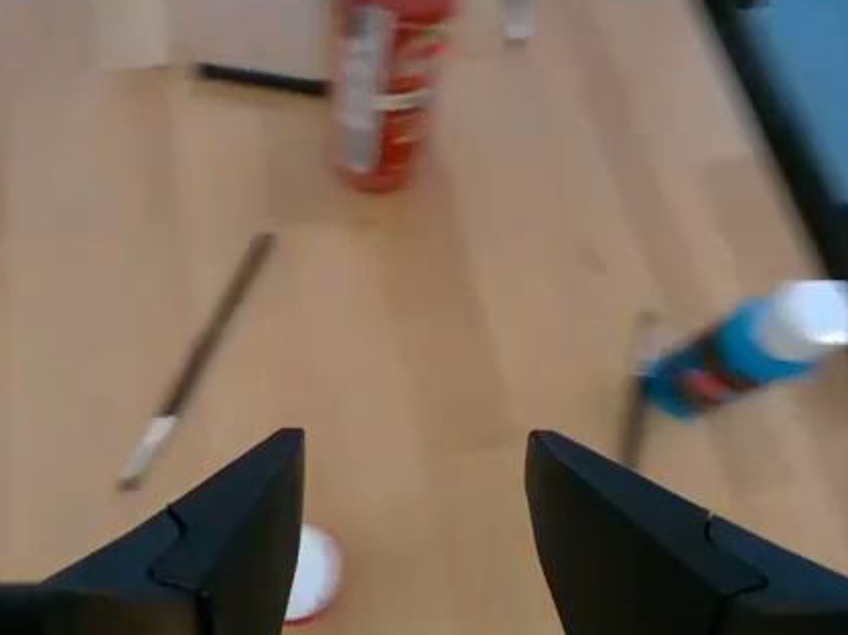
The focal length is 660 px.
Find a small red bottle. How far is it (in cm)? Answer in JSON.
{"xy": [376, 145], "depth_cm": 31.1}
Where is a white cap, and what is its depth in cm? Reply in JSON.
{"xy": [818, 317], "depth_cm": 22.9}
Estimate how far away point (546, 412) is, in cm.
31.4
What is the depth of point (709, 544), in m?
0.067
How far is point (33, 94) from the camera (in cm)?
36.0
